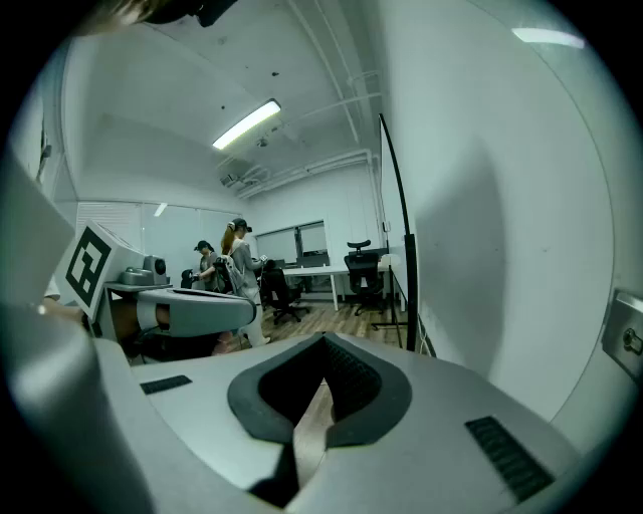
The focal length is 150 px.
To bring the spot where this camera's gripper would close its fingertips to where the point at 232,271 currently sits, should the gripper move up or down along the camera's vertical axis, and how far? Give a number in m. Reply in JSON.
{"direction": "down", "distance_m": 0.118}

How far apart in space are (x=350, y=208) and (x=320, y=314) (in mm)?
2121

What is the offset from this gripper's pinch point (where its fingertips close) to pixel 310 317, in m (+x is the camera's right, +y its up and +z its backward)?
(-0.178, -1.008, -2.319)

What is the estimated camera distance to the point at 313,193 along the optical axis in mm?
3272

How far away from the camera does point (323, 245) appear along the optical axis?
132.60 inches

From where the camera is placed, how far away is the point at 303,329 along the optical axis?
81.03 inches

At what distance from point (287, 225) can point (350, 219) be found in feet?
4.951

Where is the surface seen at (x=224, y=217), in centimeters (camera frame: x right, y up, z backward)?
(-241.2, 91.9, -333.3)

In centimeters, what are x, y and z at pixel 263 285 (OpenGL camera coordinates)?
(-90.3, -48.5, -224.3)

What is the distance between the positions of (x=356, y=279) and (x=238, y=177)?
12.470 ft

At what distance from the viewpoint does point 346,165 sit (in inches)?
114.85

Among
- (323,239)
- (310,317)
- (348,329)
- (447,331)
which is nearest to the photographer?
(447,331)

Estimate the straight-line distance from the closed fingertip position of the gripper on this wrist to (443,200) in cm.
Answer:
113.7

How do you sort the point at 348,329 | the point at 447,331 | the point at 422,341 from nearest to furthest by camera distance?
the point at 447,331, the point at 422,341, the point at 348,329

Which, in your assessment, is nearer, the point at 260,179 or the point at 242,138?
the point at 242,138

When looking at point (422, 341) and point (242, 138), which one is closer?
point (422, 341)

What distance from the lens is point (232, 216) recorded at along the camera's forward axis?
139.40 inches

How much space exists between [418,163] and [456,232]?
0.820 meters

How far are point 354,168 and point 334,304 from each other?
9.309 feet

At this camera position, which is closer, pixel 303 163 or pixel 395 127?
pixel 395 127

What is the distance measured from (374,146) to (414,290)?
3.469m

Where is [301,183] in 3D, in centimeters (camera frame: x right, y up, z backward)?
(-47.2, 167.6, -336.2)

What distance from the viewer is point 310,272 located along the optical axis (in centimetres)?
271.9

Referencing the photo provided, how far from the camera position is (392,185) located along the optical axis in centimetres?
70.3

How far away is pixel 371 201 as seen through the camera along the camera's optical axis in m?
2.835

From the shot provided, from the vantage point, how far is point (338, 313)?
2.445 m

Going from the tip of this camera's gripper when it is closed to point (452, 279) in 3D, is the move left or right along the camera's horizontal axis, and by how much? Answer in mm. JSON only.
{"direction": "right", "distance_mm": 850}
